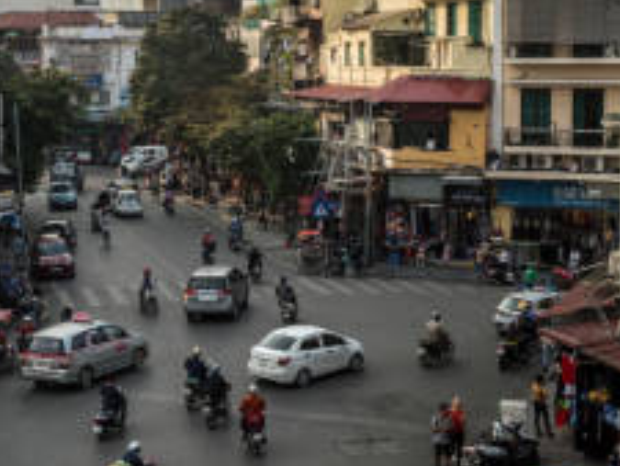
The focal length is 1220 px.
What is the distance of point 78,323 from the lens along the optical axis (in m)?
31.8

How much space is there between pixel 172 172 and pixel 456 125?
26413 millimetres

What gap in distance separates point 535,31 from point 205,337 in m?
22.4

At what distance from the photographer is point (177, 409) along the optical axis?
95.2ft

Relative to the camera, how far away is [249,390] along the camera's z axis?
28.0m

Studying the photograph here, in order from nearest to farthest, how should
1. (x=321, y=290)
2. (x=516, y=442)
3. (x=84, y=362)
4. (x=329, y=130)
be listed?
1. (x=516, y=442)
2. (x=84, y=362)
3. (x=321, y=290)
4. (x=329, y=130)

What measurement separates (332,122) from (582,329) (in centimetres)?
3672

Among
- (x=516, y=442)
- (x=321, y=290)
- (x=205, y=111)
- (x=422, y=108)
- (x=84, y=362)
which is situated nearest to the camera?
(x=516, y=442)

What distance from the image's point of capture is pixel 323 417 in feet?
93.5

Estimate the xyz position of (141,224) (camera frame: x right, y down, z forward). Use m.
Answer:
(-8.69, -0.45, 62.79)

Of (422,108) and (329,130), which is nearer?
(422,108)

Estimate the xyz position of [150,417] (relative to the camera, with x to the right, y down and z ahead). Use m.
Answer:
(-3.68, 4.22, 28.29)

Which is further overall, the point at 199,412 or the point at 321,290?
the point at 321,290

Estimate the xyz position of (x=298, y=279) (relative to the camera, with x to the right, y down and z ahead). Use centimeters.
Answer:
(-45, 183, 4856)

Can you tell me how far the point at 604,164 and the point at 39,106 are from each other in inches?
1160

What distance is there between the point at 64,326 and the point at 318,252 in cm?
2038

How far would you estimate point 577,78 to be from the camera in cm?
5114

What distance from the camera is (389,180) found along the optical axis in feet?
178

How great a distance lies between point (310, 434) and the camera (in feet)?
89.1

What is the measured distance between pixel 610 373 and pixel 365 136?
31.2m

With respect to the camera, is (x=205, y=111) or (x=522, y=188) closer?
(x=522, y=188)

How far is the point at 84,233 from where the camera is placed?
59757 mm

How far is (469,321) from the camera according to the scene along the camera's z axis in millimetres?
39804
